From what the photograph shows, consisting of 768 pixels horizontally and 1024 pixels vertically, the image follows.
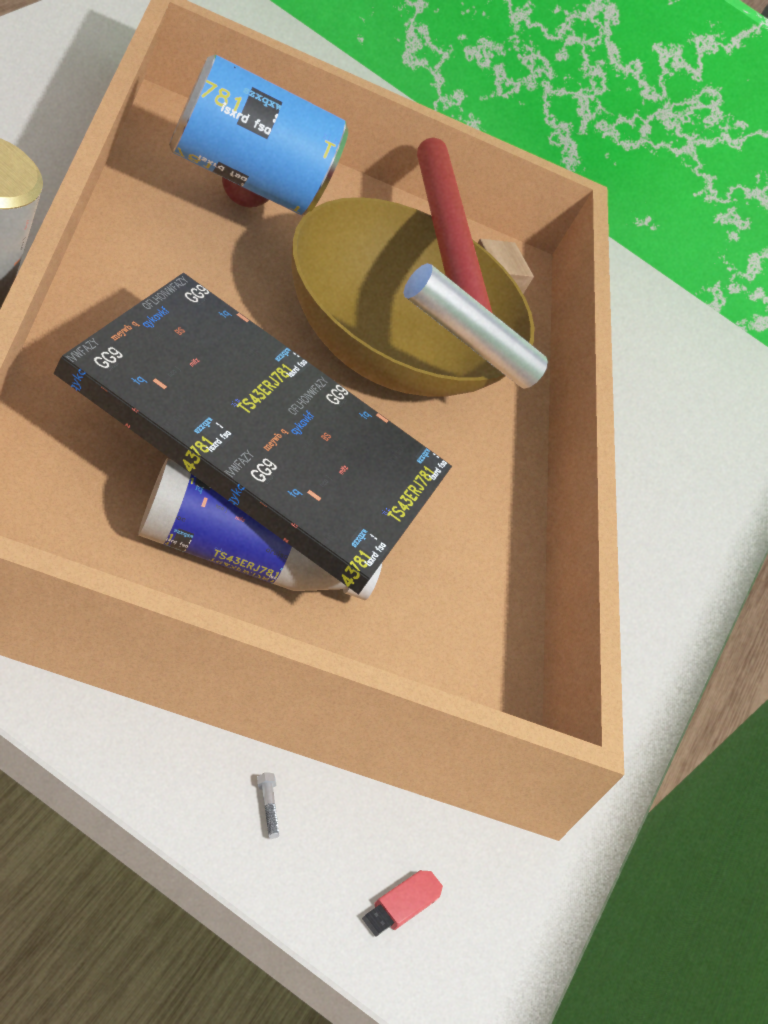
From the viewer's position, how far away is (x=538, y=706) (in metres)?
0.884

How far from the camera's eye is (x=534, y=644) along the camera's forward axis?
918mm

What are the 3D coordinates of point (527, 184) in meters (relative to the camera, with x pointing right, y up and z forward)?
(0.120, 0.274, 1.194)

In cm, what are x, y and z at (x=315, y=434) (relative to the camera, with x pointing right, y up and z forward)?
(-4.2, 4.8, 87.6)

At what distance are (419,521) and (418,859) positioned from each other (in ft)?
0.823

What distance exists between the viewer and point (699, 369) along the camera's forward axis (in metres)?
1.221

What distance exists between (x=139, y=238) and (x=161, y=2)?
8.45 inches

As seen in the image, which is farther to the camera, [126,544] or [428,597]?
[428,597]

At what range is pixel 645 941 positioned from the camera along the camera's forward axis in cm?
133.0

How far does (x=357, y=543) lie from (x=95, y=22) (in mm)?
608

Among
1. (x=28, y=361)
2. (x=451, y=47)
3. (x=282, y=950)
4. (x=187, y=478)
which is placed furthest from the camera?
(x=451, y=47)

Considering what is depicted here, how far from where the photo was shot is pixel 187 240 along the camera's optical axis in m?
1.046

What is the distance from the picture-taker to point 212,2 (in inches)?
50.86

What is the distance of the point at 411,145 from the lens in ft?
3.868

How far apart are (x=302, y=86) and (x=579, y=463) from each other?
406 millimetres

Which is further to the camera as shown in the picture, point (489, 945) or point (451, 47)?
point (451, 47)

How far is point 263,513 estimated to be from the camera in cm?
81.0
